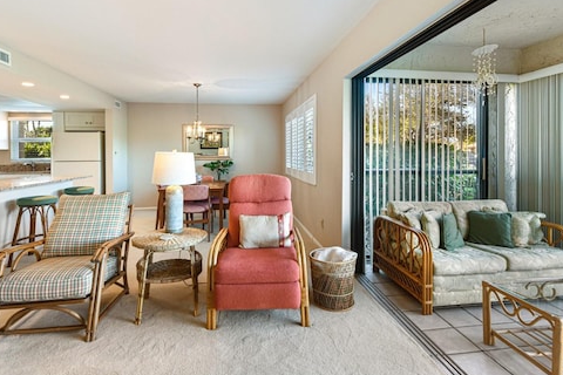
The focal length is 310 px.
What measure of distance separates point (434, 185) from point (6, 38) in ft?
16.1

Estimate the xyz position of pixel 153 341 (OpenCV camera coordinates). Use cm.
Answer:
(-88, 104, 221)

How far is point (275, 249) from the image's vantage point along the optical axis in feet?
8.98

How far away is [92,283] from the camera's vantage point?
7.35 feet

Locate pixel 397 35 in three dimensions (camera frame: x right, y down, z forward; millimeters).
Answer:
(826, -1092, 2129)

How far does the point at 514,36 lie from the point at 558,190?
5.87 ft

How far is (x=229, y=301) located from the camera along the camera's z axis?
232 cm

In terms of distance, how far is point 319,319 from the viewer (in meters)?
2.49

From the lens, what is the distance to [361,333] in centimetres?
230

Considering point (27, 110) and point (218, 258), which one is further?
point (27, 110)

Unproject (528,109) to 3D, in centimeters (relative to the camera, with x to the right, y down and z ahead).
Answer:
(302, -96, 369)

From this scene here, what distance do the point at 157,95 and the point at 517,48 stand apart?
586cm

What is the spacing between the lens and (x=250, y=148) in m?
7.06

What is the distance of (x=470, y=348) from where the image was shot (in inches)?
82.9

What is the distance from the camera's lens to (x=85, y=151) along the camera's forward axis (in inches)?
235

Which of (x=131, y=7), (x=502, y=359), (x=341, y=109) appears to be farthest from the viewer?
(x=341, y=109)

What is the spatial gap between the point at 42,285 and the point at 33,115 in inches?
247

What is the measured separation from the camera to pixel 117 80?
4.79 meters

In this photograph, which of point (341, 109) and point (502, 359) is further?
point (341, 109)

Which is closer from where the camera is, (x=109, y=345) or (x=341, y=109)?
(x=109, y=345)

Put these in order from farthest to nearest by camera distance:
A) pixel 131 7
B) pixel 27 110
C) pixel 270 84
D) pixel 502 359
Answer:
pixel 27 110 → pixel 270 84 → pixel 131 7 → pixel 502 359

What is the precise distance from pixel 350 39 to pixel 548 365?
2.88 m

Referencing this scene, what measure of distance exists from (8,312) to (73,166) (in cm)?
405
